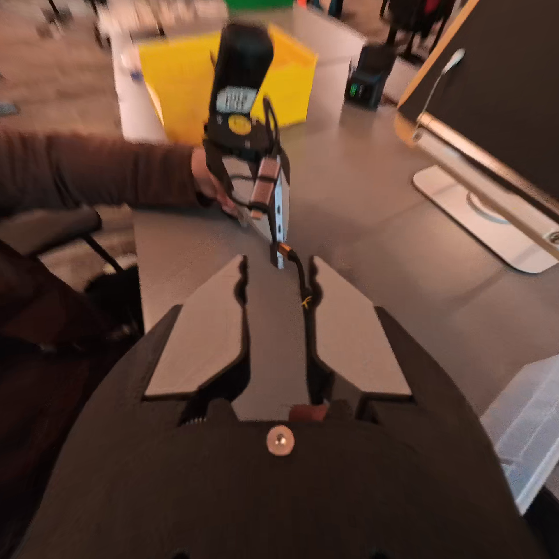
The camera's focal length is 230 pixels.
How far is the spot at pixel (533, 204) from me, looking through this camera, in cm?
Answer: 24.1
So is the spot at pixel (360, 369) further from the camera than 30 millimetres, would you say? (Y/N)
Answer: Y.
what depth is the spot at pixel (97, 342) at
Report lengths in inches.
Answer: 13.5
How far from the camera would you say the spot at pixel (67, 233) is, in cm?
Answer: 42.3
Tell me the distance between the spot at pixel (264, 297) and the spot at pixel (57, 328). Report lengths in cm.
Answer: 27.3
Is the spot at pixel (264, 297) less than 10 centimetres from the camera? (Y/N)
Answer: N.
